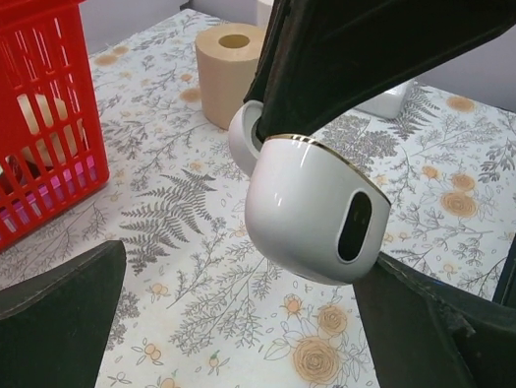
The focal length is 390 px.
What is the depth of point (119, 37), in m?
0.759
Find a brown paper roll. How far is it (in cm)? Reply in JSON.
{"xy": [229, 58], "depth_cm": 46.9}
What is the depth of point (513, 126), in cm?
54.5
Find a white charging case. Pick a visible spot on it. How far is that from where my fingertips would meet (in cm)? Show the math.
Where the fingertips would meet: pixel (237, 251), depth ≈ 14.9 cm
White charging case: pixel (308, 211), depth ≈ 9.3 cm
Forward = object depth − fingertip depth = 9.3 − 14.9 = -5.6 cm
Right of the fingertips ≈ 1.8 cm
Down from the fingertips ≈ -1.6 cm
Straight-line distance = √(forward² + right² + down²) = √((-5.6)² + 1.8² + (-1.6)²) = 6.1 cm
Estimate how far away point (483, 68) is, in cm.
59.4
